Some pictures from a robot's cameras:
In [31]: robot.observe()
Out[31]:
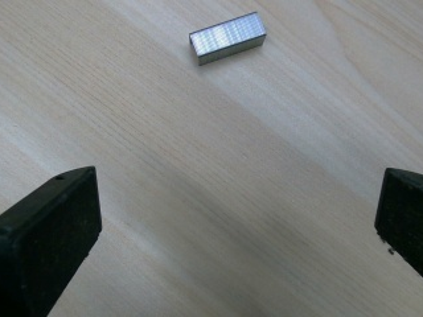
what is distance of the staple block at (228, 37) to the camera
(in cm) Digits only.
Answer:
13.2
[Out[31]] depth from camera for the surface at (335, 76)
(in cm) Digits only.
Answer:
14.2
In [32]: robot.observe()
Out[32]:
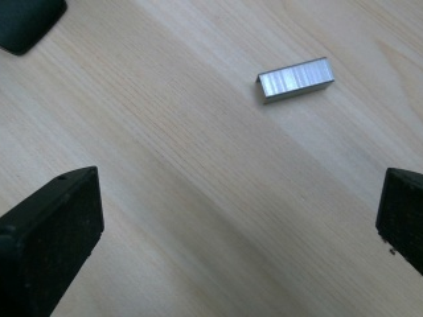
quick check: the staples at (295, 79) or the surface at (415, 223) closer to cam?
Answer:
surface at (415, 223)
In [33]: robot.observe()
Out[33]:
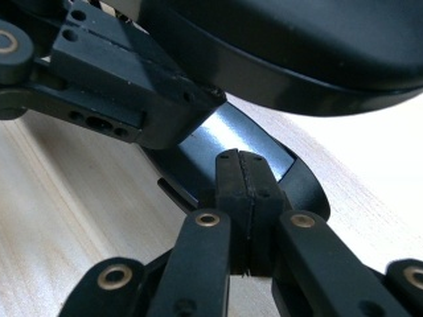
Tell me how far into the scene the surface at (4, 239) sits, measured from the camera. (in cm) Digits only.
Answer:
12.0
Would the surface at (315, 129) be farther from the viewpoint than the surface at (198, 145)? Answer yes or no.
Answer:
yes
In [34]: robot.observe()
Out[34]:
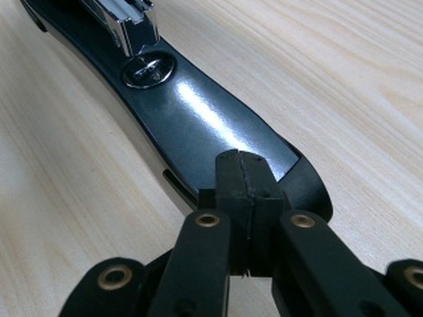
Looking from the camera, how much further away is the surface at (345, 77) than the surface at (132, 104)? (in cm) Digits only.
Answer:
2.8
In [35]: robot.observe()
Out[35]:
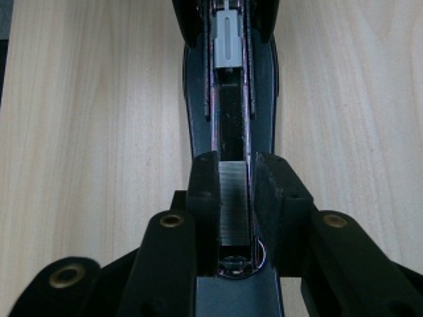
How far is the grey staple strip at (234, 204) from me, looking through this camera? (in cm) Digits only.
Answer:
10.5
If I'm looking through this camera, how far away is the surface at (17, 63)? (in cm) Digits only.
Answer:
19.0
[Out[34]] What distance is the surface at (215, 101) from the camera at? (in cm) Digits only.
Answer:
13.4
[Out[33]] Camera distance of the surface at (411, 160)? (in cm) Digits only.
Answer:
13.9
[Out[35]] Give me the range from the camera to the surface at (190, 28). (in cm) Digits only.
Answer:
13.5
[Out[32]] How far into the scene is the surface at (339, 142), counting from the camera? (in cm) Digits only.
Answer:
14.0
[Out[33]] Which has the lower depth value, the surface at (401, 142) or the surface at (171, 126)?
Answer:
surface at (171, 126)
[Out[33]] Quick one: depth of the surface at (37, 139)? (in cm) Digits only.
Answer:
14.3
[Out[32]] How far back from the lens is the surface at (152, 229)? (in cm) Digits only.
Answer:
13.5
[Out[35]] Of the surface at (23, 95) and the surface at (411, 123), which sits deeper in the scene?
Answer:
surface at (23, 95)
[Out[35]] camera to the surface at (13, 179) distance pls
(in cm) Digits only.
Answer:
17.3
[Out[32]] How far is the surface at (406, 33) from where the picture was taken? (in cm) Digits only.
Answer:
14.8
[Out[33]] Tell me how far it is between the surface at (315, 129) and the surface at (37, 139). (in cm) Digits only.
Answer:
14.0
